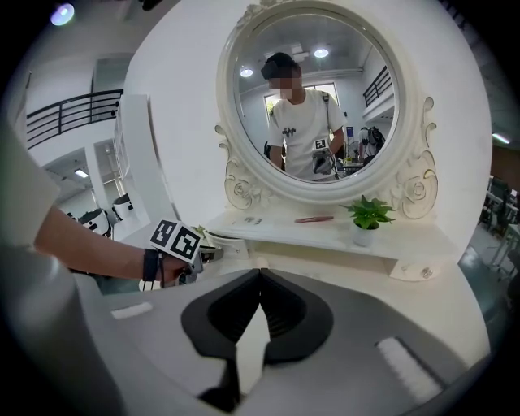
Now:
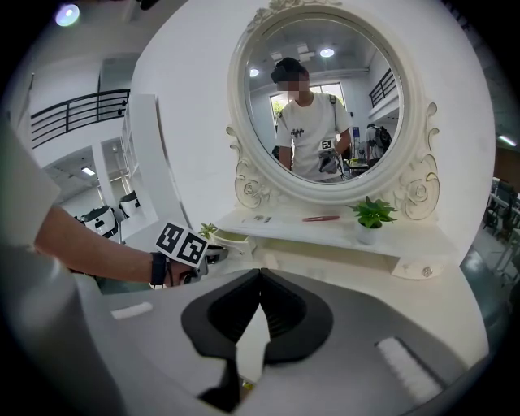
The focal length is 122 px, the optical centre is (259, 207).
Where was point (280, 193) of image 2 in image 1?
[272, 194]
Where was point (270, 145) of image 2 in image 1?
[261, 144]
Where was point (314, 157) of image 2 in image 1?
[307, 156]
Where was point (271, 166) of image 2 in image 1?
[262, 165]
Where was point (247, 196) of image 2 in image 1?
[237, 197]
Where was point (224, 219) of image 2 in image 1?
[214, 221]
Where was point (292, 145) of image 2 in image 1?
[285, 145]
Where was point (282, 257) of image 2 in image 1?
[274, 260]
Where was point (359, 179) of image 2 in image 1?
[354, 177]
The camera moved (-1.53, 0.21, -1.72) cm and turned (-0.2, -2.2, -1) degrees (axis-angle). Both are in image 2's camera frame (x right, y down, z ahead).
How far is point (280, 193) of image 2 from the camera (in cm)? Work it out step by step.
In image 1: (272, 194)
Lens distortion: small
Without the rotation = (272, 194) rotated by (0.2, 2.2, 1) degrees = (277, 194)
Shift in x = 277 - 280 = -3 px, too small to triangulate
Depth by eye ≈ 38.4 cm
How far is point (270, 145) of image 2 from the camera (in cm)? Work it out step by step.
In image 1: (261, 144)
Lens distortion: small
Without the rotation = (261, 144) rotated by (0.2, 2.2, 1) degrees = (267, 143)
Shift in x = 267 - 270 = -3 px, too small to triangulate
Depth by eye ≈ 36.0 cm
